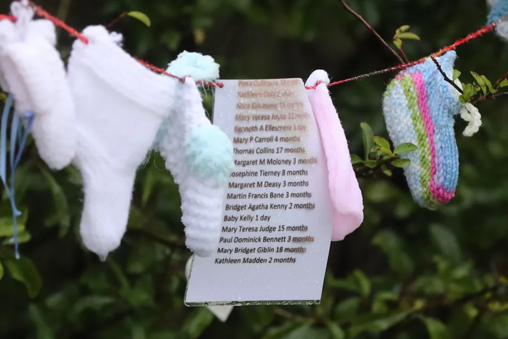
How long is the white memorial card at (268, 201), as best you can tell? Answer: 0.134 metres.
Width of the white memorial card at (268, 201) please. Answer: 0.064 metres.
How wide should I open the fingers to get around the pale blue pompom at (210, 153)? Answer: 0.033 metres.
